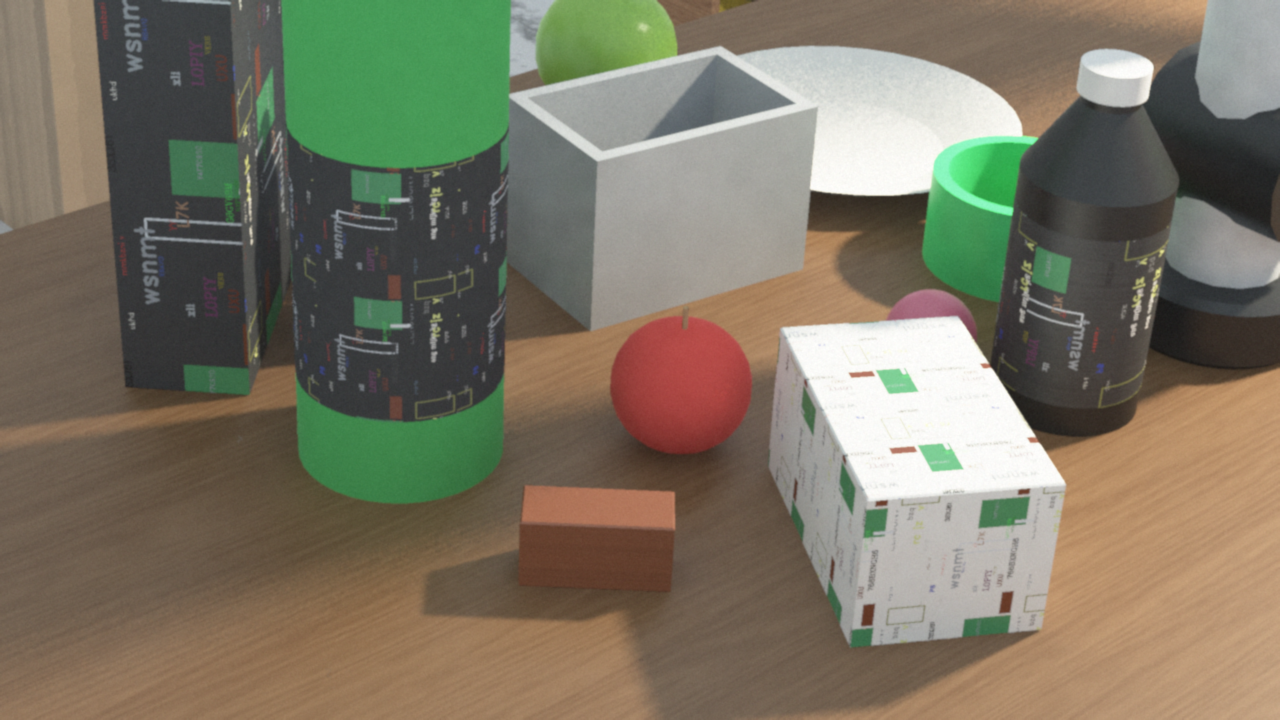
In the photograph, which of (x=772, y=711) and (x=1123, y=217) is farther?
(x=1123, y=217)

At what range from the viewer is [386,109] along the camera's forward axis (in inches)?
33.75

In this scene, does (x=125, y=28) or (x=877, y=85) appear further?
(x=877, y=85)

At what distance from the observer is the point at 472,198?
0.891 metres

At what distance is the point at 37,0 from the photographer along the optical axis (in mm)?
2670

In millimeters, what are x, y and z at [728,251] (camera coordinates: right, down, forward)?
(43, -52, 1105)

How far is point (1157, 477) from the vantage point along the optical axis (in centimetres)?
99.3

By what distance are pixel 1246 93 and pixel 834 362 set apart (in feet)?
0.803

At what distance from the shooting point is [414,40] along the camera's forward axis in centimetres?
84.4

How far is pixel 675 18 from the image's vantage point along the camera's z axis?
2.839 m

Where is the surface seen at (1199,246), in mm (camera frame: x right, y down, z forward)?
(261, -53, 1067)

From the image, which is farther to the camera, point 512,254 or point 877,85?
point 877,85

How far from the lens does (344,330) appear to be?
2.990 feet

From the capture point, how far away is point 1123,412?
1021 millimetres

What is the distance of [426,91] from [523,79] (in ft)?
1.538

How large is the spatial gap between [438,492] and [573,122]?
238 mm

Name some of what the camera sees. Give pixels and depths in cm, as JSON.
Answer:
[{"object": "box", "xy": [596, 538], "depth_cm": 89.2}]

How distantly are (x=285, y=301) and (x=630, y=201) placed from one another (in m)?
0.174
